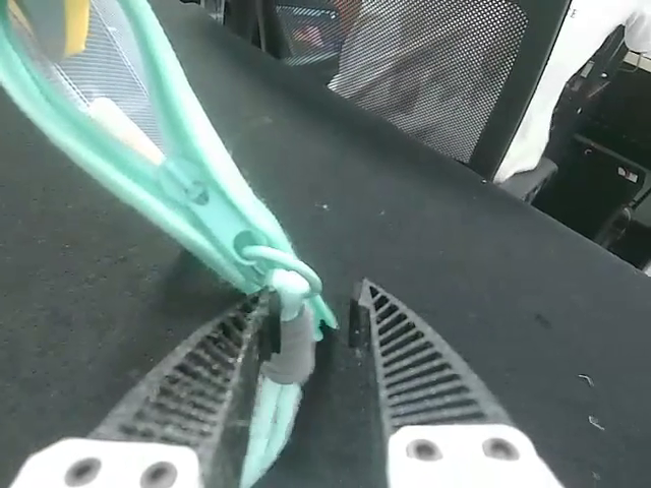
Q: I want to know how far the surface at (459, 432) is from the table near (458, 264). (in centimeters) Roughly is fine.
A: ~29 cm.
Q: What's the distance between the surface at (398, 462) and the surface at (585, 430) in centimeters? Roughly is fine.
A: ~26 cm.
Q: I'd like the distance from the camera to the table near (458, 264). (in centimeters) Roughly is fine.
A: ~36 cm.
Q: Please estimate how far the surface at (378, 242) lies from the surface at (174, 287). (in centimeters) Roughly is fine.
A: ~16 cm.
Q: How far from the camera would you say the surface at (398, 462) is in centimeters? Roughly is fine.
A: ~8 cm.
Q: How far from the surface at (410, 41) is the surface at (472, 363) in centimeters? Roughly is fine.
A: ~39 cm.
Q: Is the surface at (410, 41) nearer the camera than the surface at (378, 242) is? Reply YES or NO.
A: NO.
